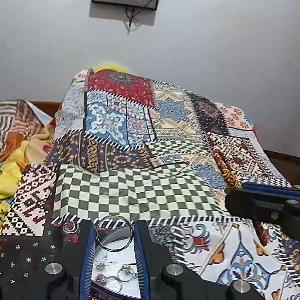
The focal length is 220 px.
[INFO] true distance the spot at pixel 20,39 to the patchwork quilt at pixel 136,192: 1.440 m
[INFO] Euclidean the spot at pixel 182,278–the spot at pixel 23,71: 1.642 m
[INFO] the spot at pixel 194,90 depth (from camera): 1.601 m
[INFO] the patchwork quilt at pixel 136,192 or the spot at pixel 274,174 farther away: the spot at pixel 274,174
[INFO] camera distance difference the spot at pixel 43,46 vs the spot at pixel 182,278: 1.177 m
[INFO] sensor-to-spot at pixel 20,39 distance: 1.178 m
[INFO] the spot at pixel 234,241 distance from viewpoint: 0.292 m
